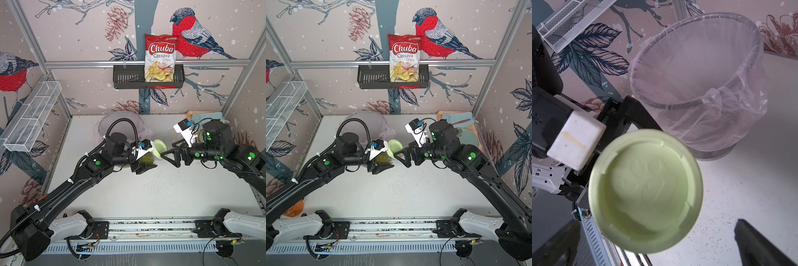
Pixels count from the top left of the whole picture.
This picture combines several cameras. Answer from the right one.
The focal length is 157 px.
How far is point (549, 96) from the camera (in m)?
0.10
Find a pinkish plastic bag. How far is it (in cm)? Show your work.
Pixel: (734, 115)
Edge pixels: (632, 90), (766, 77)
Size in the image = sqrt((766 - 632)^2 + (90 - 77)^2) = 135 px
True size ≈ 22.5 cm
Depth = focal length * true size / size in the image = 157 * 22.5 / 135 = 26.2 cm
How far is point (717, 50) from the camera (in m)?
0.37
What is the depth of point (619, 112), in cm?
17.2
